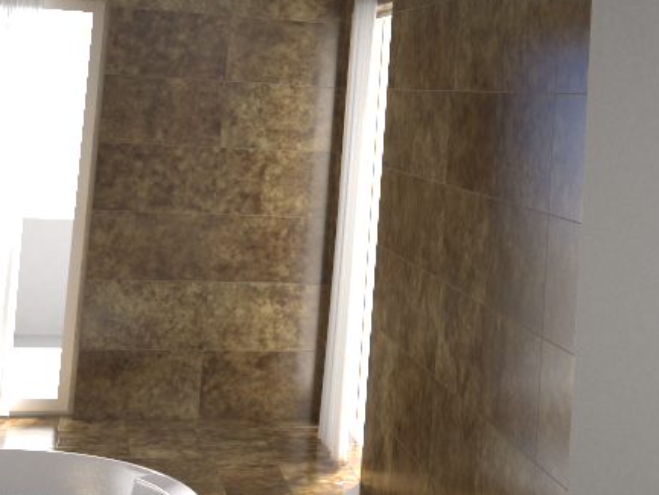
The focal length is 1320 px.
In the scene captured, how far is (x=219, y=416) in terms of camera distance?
748cm

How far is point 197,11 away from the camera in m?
7.18

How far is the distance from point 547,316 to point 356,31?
10.3 ft

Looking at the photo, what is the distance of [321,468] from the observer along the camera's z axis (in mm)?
6608

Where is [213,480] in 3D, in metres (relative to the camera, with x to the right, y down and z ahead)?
(-0.46, 0.93, 5.91)

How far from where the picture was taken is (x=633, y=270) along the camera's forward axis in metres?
3.72

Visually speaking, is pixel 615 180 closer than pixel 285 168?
Yes

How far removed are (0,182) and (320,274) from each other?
175 cm

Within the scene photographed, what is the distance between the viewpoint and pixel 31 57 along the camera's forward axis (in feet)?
23.1

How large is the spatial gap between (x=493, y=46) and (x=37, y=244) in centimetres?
586

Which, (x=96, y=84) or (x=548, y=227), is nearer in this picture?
(x=548, y=227)

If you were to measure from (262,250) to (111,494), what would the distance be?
197cm

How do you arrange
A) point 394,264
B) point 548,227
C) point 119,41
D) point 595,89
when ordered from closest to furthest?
point 595,89, point 548,227, point 394,264, point 119,41

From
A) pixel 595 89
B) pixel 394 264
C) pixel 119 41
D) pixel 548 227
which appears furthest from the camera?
pixel 119 41

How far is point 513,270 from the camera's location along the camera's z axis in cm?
426

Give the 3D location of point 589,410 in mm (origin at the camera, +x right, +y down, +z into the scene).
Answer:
(719, 441, 3742)

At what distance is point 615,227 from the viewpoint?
370 cm

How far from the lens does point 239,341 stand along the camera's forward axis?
7.45 metres

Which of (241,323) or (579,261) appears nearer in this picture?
(579,261)

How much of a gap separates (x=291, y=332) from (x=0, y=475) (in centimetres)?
200

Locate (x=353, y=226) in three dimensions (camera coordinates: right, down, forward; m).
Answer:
(0.12, -0.11, 6.58)

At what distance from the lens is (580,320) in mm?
3707

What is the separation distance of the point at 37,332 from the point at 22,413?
2.46 metres
